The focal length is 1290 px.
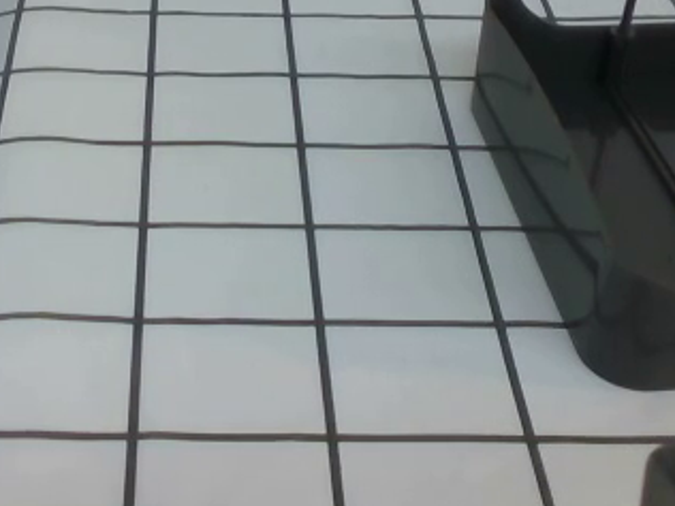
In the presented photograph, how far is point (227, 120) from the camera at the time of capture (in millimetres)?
430

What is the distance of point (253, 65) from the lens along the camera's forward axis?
0.458 m

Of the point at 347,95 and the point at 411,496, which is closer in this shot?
the point at 411,496

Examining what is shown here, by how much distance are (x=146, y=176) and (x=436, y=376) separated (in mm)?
117

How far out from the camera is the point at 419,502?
317 millimetres

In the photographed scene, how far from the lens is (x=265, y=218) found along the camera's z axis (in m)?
0.392

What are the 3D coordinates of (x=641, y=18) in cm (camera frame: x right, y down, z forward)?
(11.7, -9.2, 51.1)

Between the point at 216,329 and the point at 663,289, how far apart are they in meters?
0.118

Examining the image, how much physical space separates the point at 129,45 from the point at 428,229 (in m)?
0.139

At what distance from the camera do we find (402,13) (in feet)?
1.621

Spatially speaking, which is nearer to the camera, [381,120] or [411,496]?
[411,496]

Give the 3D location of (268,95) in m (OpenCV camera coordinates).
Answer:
(-0.024, -0.055, 0.444)

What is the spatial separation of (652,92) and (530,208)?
10.5 centimetres

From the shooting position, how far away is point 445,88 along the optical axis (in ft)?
1.500

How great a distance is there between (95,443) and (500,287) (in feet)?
0.419

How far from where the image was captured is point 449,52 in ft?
1.565

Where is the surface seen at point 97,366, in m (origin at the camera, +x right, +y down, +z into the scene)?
(-0.064, 0.030, 0.339)

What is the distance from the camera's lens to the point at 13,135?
414 mm

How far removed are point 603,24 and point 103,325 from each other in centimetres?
25.3

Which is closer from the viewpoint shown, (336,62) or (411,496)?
(411,496)

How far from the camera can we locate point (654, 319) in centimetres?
35.6
